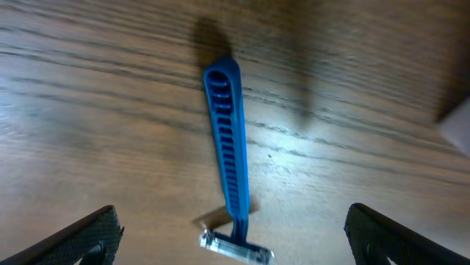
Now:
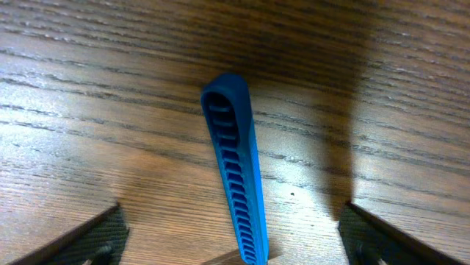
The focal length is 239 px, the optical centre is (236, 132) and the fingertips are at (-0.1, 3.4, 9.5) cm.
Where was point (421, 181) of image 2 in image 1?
[367, 144]
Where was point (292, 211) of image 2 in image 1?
[269, 171]
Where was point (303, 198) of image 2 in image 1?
[278, 159]
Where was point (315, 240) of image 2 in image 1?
[286, 195]
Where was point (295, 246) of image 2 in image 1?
[270, 201]
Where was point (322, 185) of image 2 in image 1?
[292, 148]
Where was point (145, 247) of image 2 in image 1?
[142, 208]
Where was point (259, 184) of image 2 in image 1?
[245, 147]
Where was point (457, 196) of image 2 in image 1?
[392, 156]
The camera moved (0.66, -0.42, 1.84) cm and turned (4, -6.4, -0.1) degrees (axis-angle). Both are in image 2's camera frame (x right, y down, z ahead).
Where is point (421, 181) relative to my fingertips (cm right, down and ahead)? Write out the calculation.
Same point in image 1: (367, 144)
Lens distortion: small
With the camera's turn undone = (367, 144) rotated by (-4, 6.4, 0.1) degrees = (405, 163)
Shift in y = 163 - 181 = -18 px
Pixels from centre = 163 - 132 = 31 px
Depth = (focal length * move down - pixels from centre * move ahead) / shift = (239 * (-0.42) - 31 * 1.84) / (-18) = (-100.38 - 57.04) / (-18) = -157.42 / (-18) = 8.7 cm
Right of the camera ~ 6.9 cm
Down from the camera ~ 1.8 cm
Offset = (right, down, depth) - fingertips = (6.9, 1.8, 8.7) - (-0.1, 3.4, 9.5) = (7.0, -1.6, -0.8) cm
Between the fingers? no
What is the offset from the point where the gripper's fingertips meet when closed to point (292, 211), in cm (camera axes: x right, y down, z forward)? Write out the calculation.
Same point in image 1: (269, 171)
Lens distortion: small
With the camera's turn undone = (269, 171) rotated by (-4, 6.4, 0.1) degrees = (297, 190)
Shift in y = 190 - 211 = -21 px
Pixels from centre = 190 - 132 = 58 px
Depth = (focal length * move down - pixels from centre * move ahead) / shift = (239 * (-0.42) - 58 * 1.84) / (-21) = (-100.38 - 106.72) / (-21) = -207.1 / (-21) = 9.9 cm
Right of the camera = (x - centre x) * depth / focal length = (292 - 236) * 9.9 / 239 = 2.3 cm
Down from the camera = (y - centre y) * depth / focal length = (211 - 132) * 9.9 / 239 = 3.3 cm
Offset = (right, down, depth) - fingertips = (2.3, 3.3, 9.9) - (-0.1, 3.4, 9.5) = (2.4, -0.1, 0.4) cm
Between the fingers? maybe
